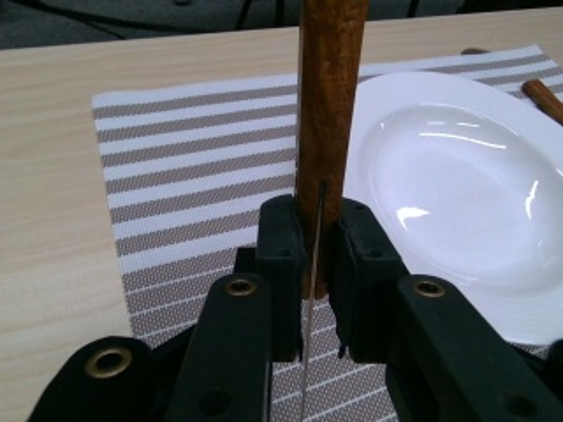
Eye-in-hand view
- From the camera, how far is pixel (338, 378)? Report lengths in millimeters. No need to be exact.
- 198mm
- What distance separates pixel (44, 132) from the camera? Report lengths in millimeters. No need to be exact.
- 262mm
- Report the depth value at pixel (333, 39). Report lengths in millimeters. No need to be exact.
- 69mm
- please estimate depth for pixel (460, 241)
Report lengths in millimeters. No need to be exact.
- 247mm
